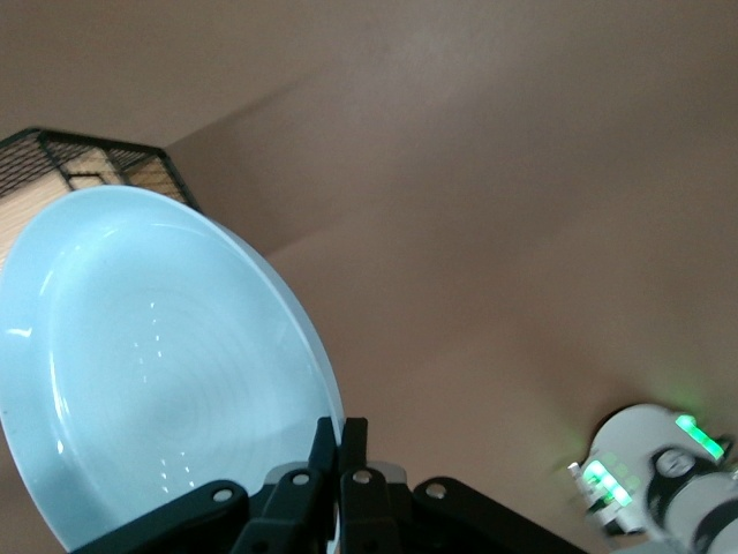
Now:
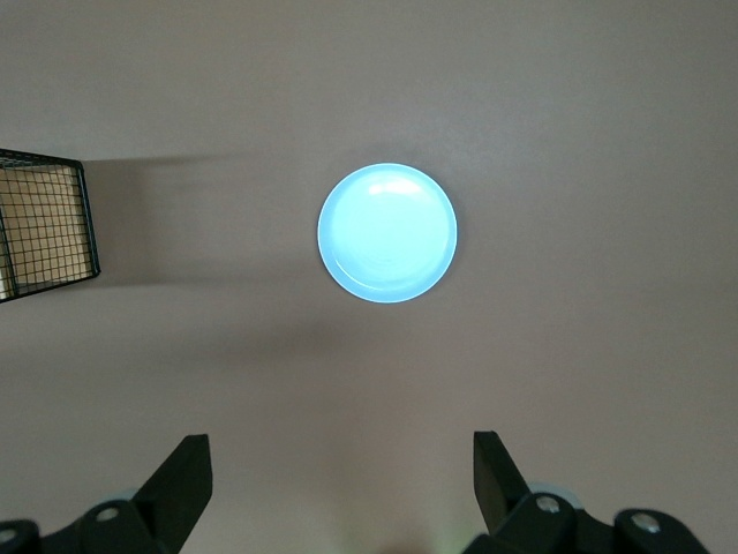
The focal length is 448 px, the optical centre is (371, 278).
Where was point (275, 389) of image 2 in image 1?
[445, 297]
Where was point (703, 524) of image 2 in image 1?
out of view
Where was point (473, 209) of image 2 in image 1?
[575, 25]
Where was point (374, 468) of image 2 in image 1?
[566, 332]
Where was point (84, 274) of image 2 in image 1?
hidden
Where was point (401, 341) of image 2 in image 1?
[550, 193]
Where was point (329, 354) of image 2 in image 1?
[485, 239]
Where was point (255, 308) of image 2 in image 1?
[397, 224]
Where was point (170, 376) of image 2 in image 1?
[338, 331]
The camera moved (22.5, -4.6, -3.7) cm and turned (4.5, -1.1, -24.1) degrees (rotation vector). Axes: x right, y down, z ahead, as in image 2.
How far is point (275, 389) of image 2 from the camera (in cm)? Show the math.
Match in image 1: (445, 297)
Lens distortion: small
Without the rotation = (445, 297) rotated by (-4.5, 1.1, 24.1) degrees = (433, 362)
Parallax in x = 433 - 275 = 158 px
Pixels from centre = 433 - 371 = 62 px
Depth = (focal length × move right - pixels from centre × move ahead) / parallax = (448 × 22.5 - 62 × (-3.7)) / 158 = (10080 - (-229.4)) / 158 = 10309.4 / 158 = 65.2 cm
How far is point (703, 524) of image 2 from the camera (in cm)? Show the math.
Match in image 1: out of view, so can't triangulate
Estimated depth ≈ 67.3 cm
